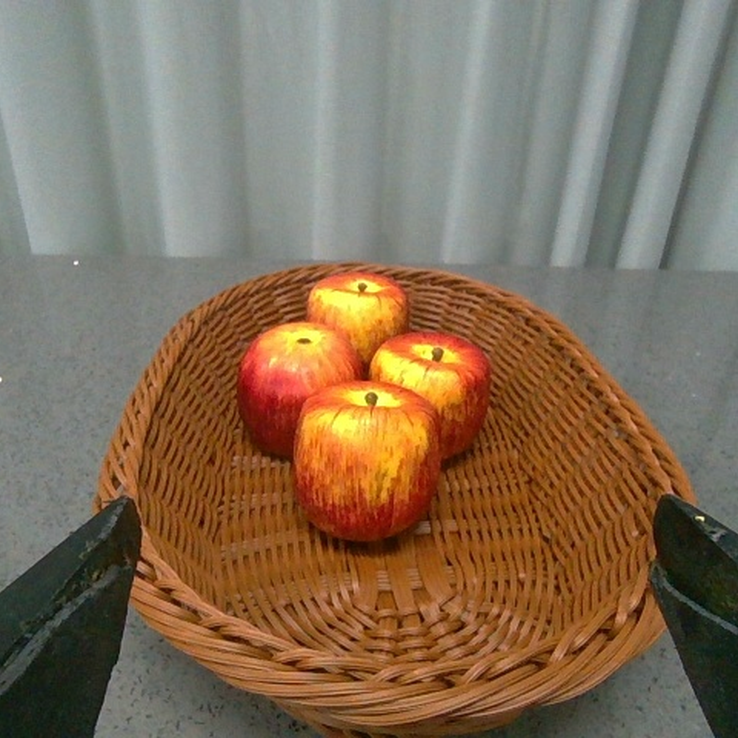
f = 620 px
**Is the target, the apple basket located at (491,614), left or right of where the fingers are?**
right

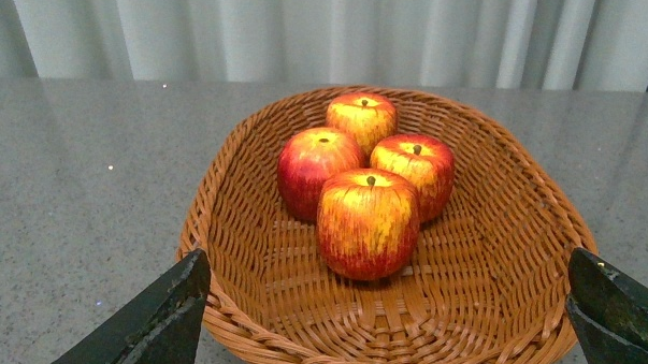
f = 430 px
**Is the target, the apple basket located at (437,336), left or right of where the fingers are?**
right

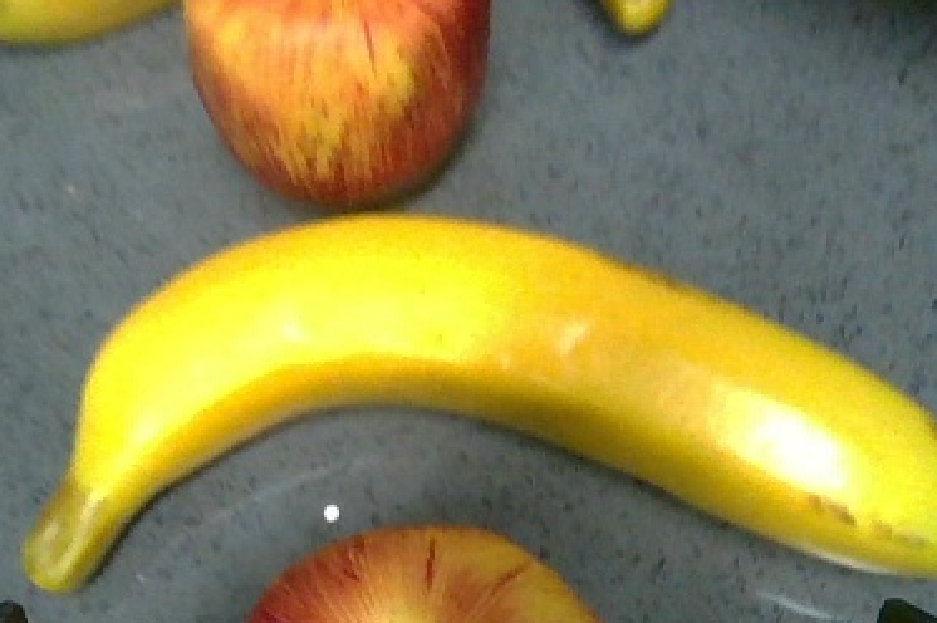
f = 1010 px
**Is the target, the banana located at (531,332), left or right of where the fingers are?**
right

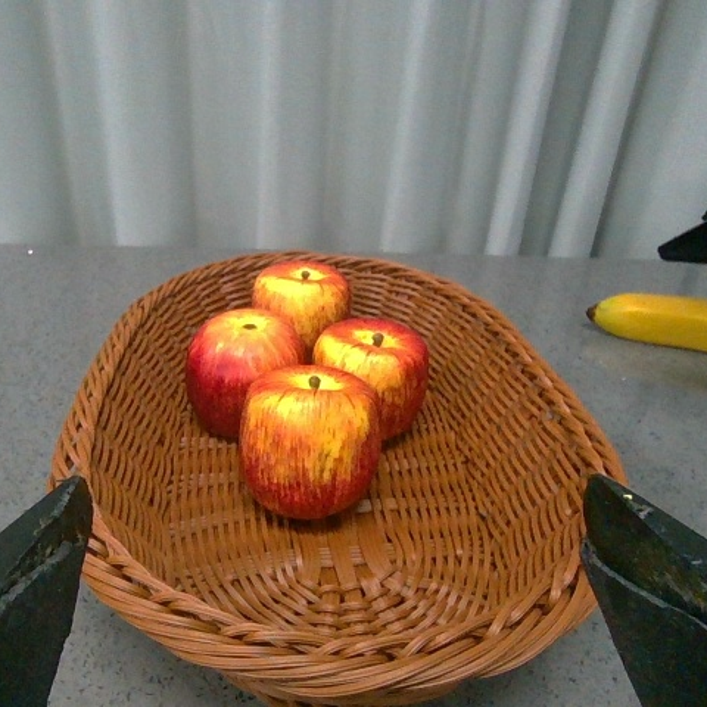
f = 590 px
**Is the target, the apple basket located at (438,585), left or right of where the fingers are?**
right

